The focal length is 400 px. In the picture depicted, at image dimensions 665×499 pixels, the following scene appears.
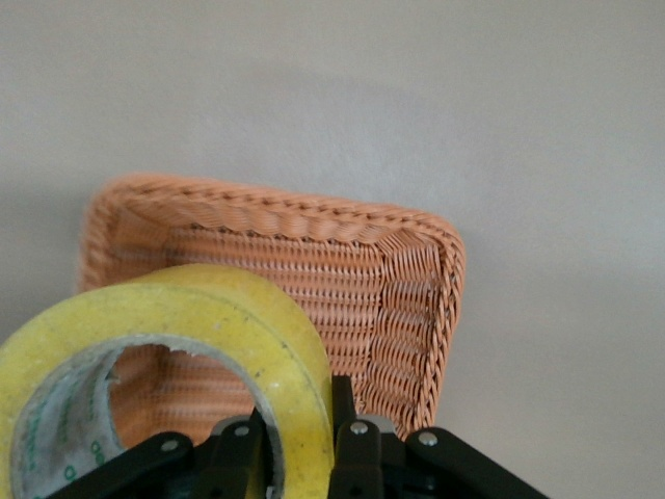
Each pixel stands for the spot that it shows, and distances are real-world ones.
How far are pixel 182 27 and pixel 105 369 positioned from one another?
0.241 meters

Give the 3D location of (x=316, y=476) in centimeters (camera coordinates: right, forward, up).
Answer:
(-0.6, 12.3, -6.9)

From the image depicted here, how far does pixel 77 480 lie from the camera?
0.095m

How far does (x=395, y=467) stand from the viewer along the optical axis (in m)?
0.107

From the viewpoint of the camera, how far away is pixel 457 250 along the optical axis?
0.273 m

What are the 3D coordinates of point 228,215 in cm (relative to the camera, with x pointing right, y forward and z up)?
(-7.5, 28.1, 2.5)

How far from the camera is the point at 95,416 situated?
15.4cm

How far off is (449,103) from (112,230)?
0.263 m

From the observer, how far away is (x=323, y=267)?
0.321 metres

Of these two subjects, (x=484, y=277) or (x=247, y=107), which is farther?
(x=484, y=277)

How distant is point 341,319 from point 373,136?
0.148m

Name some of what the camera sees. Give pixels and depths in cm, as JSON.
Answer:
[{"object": "basket", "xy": [416, 292], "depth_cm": 30.2}, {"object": "tape", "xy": [223, 333], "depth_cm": 12.0}]

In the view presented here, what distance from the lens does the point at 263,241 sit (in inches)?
12.17

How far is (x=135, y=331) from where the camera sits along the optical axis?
0.118 meters

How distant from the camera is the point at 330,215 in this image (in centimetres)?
26.4

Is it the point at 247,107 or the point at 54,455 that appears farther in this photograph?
the point at 247,107

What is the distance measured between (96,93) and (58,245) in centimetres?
11.2

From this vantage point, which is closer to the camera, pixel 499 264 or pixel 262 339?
pixel 262 339
